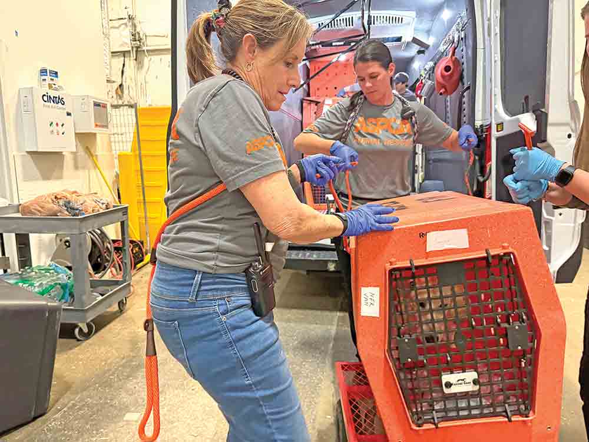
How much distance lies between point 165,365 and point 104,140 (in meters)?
3.29

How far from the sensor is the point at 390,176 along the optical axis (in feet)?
6.93

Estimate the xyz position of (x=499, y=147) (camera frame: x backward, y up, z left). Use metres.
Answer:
(-2.11, 0.36, -1.01)

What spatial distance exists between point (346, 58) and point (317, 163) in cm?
310

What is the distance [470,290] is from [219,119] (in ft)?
2.69

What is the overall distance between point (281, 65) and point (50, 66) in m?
3.83

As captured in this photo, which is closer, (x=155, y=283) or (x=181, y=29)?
(x=155, y=283)

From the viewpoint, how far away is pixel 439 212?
1288 mm

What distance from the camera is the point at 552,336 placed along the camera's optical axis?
1.19 m

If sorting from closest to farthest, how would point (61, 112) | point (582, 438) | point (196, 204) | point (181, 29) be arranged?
point (196, 204), point (582, 438), point (181, 29), point (61, 112)

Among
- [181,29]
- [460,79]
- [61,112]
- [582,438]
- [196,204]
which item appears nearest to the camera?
[196,204]

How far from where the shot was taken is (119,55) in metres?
6.77

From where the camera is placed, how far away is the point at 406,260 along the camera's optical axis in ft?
3.92

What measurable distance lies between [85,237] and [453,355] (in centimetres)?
241

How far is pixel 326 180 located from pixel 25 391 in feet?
5.59

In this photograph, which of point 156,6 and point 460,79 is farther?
point 156,6

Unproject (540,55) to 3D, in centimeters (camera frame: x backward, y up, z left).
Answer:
(-186, 72, -107)

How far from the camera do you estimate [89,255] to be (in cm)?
381

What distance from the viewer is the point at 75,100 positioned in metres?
4.20

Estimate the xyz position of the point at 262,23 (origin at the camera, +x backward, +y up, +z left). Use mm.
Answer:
(-1011, 467, 76)

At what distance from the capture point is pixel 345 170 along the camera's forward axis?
1686mm

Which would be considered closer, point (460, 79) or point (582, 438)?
point (582, 438)

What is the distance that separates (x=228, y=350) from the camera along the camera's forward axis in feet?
3.28
